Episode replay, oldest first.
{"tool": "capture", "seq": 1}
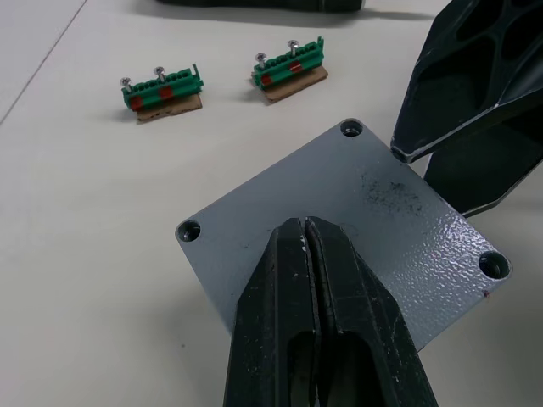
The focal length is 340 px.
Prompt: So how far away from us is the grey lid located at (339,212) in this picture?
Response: about 4.2 inches

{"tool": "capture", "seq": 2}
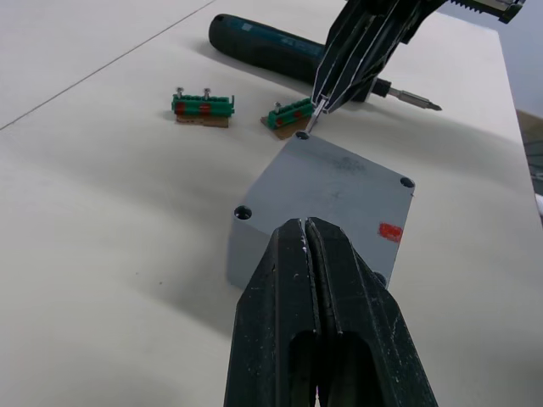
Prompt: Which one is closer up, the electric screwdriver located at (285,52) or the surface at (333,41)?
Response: the surface at (333,41)

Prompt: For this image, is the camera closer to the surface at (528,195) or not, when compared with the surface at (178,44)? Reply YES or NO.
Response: YES

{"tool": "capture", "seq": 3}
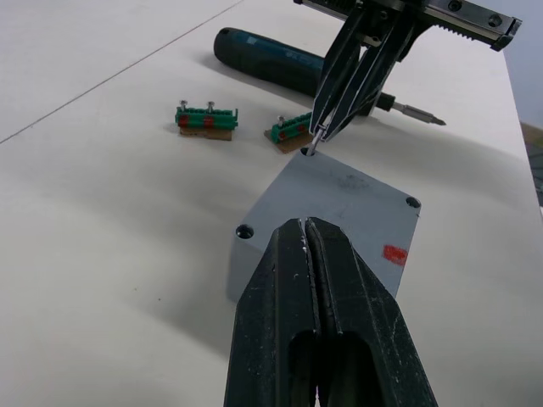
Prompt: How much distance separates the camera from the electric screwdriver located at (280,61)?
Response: about 12.3 inches

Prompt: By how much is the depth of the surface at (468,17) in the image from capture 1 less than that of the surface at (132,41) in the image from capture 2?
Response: 9.4 inches

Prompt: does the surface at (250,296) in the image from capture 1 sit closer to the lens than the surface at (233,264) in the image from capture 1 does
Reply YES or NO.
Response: YES

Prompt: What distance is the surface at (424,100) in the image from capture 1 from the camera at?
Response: about 4.2 inches

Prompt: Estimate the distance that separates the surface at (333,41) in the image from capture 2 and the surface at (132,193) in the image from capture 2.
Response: about 5.7 inches

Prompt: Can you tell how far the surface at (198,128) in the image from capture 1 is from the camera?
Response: about 8.0 inches

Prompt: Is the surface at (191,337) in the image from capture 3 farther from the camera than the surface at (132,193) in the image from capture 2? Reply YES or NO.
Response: NO

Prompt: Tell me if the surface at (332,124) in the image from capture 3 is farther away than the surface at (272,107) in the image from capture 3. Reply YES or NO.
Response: NO

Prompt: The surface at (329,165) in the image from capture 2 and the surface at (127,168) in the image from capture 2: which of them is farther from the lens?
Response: the surface at (127,168) in the image from capture 2

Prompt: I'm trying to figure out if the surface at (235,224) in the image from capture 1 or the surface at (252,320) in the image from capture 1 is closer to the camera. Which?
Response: the surface at (252,320) in the image from capture 1

